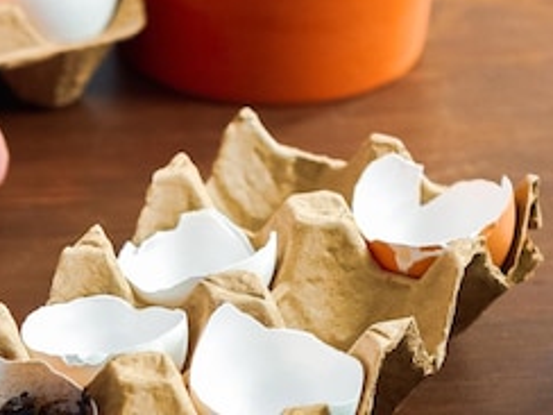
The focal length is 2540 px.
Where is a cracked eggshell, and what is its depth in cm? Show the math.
Position in the image: (100, 334)
Endpoints: (21, 336), (186, 329)
Span in pixels = sqrt((186 - 21)^2 + (336 - 329)^2) = 165 px
Actual span ≈ 4.2 cm
Depth = focal length * actual span / span in pixels = 2540 * 4.2 / 165 = 64.7 cm
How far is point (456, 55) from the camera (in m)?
0.797
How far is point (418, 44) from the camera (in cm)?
79.2
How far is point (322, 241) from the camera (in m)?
0.664
